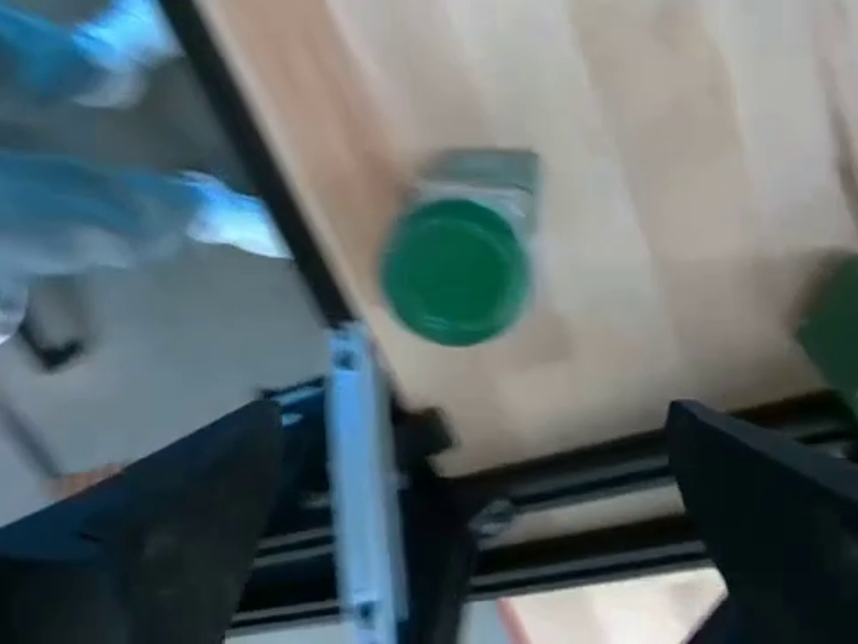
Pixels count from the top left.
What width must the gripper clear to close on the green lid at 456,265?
approx. 4.1 cm
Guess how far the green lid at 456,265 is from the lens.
approx. 16.2 cm
